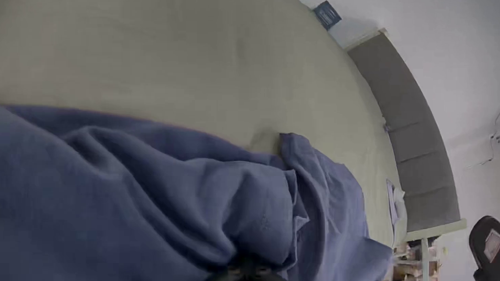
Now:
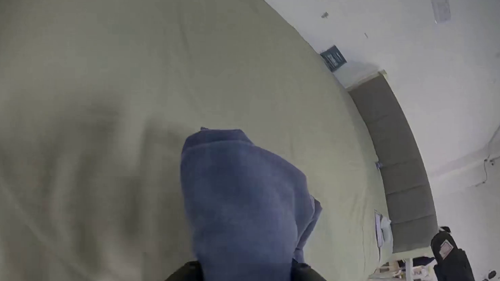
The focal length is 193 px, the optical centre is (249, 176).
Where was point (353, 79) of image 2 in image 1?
[351, 38]
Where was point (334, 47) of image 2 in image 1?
[326, 2]
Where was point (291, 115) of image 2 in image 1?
[251, 18]
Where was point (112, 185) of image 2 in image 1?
out of view
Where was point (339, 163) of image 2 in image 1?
[338, 105]
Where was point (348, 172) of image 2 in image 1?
[353, 121]
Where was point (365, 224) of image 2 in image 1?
[378, 193]
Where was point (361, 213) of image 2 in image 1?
[373, 179]
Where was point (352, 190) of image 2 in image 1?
[360, 145]
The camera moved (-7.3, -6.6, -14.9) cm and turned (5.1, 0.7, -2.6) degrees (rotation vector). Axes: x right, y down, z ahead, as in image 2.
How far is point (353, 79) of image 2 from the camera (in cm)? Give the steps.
In image 1: (351, 38)
Lens distortion: too large to triangulate
Depth by eye ≈ 117.4 cm
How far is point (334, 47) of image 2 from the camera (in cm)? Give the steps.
In image 1: (326, 2)
Lens distortion: too large to triangulate
Depth by eye ≈ 94.0 cm
